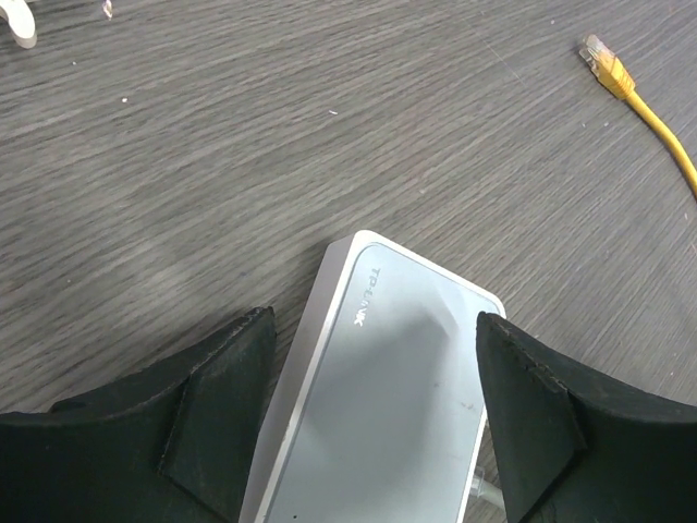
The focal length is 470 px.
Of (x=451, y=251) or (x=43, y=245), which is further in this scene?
(x=451, y=251)

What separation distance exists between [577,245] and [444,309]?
0.384 ft

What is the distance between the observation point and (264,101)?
16.4 cm

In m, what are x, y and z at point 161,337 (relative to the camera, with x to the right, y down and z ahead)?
(-0.054, 0.022, 0.140)

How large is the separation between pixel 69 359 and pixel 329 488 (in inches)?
3.10

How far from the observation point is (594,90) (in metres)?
0.256

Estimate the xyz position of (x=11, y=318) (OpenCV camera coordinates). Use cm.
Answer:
(-8.6, 1.5, 12.5)

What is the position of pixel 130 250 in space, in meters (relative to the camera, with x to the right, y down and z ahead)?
(-0.063, -0.003, 0.139)

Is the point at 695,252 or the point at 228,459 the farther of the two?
the point at 695,252

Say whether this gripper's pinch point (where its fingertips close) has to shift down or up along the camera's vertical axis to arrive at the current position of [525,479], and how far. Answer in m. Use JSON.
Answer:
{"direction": "down", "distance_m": 0.027}

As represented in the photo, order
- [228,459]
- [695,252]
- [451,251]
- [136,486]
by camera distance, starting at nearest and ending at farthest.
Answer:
[136,486] < [228,459] < [451,251] < [695,252]

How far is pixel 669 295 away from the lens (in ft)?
0.877

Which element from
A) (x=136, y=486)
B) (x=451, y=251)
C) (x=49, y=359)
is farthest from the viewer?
(x=451, y=251)

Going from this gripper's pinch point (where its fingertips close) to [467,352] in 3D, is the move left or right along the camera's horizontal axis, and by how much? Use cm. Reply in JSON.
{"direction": "right", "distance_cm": 3.3}

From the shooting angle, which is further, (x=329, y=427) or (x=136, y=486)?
(x=329, y=427)

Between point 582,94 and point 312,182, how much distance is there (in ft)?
0.577

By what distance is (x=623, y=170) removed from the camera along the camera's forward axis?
0.854ft

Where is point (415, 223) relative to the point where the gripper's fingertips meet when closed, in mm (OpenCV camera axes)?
(19, -34, 38)

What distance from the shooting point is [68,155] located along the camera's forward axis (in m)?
0.136

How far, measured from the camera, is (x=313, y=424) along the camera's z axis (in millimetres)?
133

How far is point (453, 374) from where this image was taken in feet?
0.506

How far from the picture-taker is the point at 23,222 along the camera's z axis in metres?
0.129

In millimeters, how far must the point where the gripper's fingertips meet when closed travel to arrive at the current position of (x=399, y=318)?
8

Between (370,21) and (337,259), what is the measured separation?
0.105 metres

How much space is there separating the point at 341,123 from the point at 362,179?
0.022 metres

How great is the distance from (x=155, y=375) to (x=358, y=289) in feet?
0.215

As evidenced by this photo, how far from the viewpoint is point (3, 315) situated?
4.90 inches
